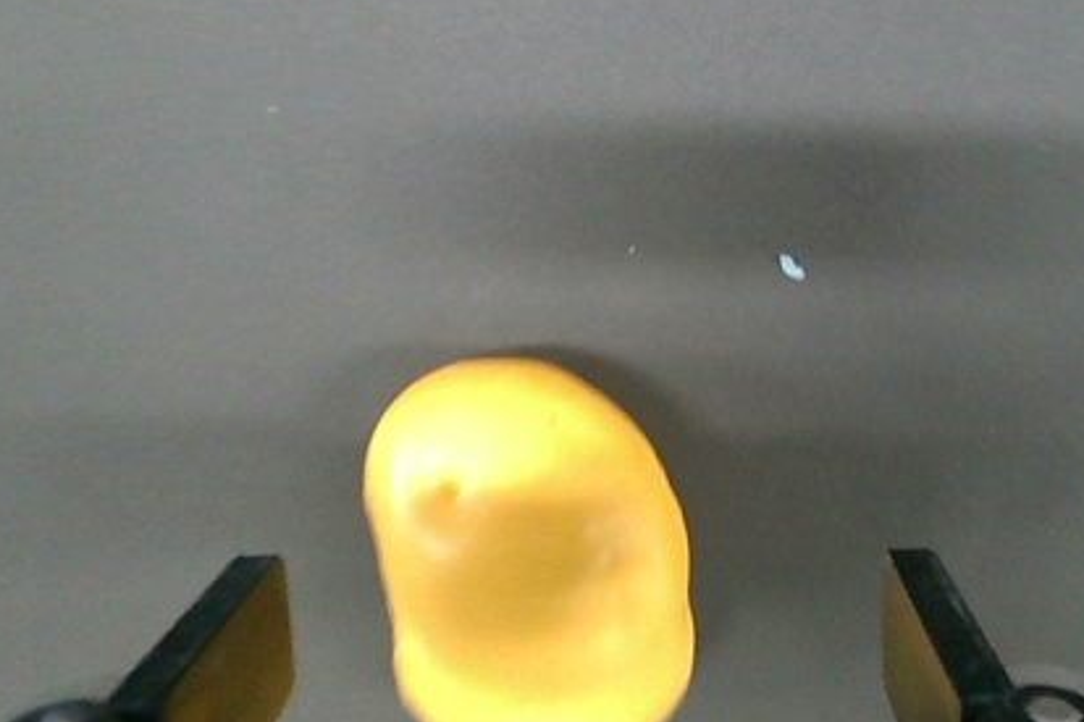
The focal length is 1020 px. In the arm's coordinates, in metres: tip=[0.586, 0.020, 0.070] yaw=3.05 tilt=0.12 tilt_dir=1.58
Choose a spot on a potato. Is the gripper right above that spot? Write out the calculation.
Potato: pixel (526, 573)
Going straight down, the gripper lands at: (600, 498)
Gap right in the image ~ -0.016 m
Gap up in the image ~ -0.014 m
Image right, in the arm's axes = (cos(yaw), sin(yaw)) = (cos(3.05), sin(3.05)) = (-0.996, 0.091)
Image up, in the arm's axes = (-sin(yaw), cos(yaw)) = (-0.091, -0.996)
Move = gap right * image right + gap up * image up = -0.016 * (-0.996, 0.091) + (-0.014) * (-0.091, -0.996) = (0.017, 0.012) m
Goal = tip + move = (0.586, 0.020) + (0.017, 0.012) = (0.603, 0.032) m
Distance to move = sqrt(0.017**2 + 0.012**2) = 0.021 m
Lined up (within 0.02 m)? 0.021 >= 0.02, so no
